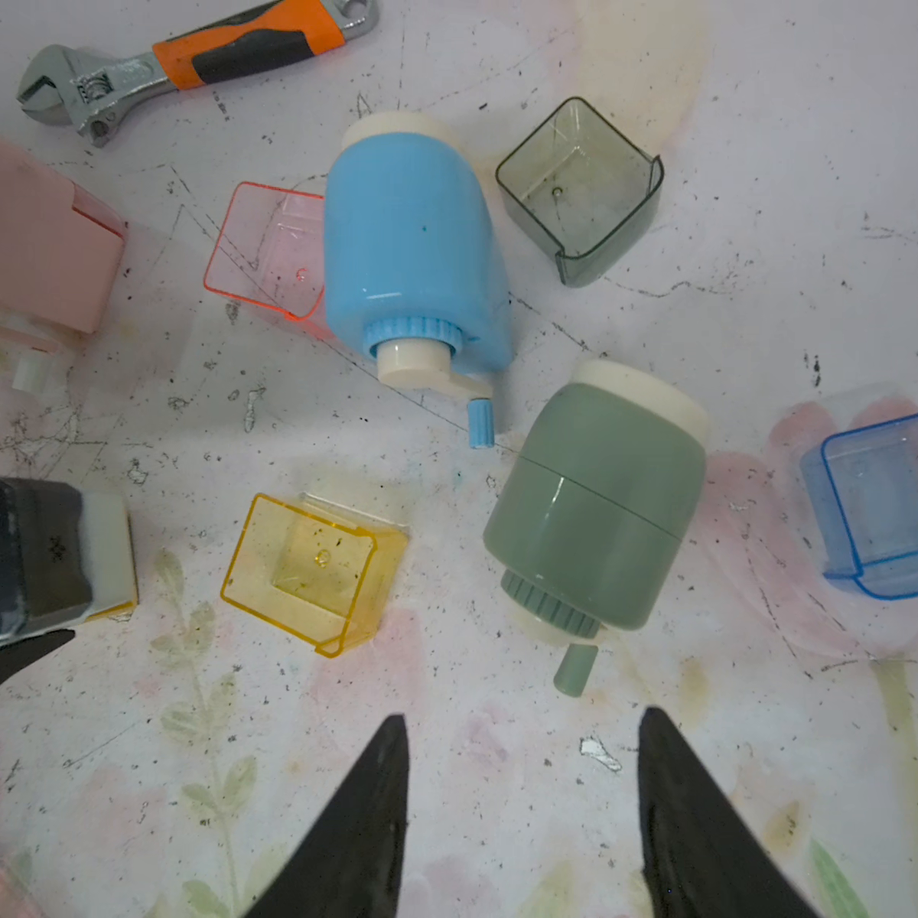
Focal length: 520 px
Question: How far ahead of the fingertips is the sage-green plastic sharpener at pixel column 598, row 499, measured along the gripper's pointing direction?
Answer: around 0.059 metres

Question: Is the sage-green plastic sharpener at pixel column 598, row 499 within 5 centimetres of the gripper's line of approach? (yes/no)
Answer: yes

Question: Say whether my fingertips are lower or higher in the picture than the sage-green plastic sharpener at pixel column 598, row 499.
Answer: lower

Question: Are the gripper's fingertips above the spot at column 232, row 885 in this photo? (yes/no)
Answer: yes

